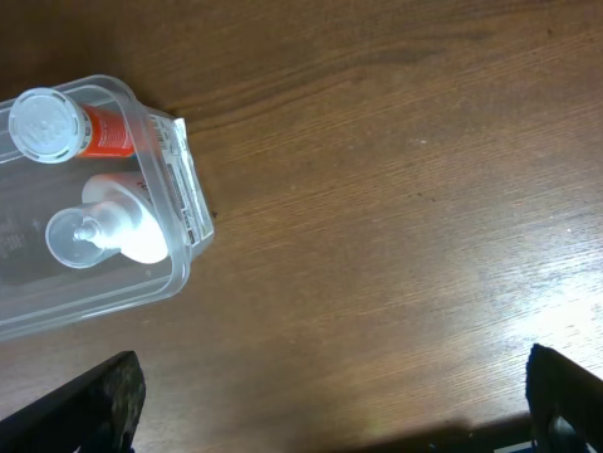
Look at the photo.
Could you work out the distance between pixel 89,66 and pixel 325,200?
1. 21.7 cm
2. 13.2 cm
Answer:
1
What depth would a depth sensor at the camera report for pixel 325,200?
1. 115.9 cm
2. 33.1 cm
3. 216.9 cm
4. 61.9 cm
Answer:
2
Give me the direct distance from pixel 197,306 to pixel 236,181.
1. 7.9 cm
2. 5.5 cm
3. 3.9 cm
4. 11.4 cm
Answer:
4
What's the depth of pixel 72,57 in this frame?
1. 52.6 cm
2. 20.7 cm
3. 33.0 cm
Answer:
3
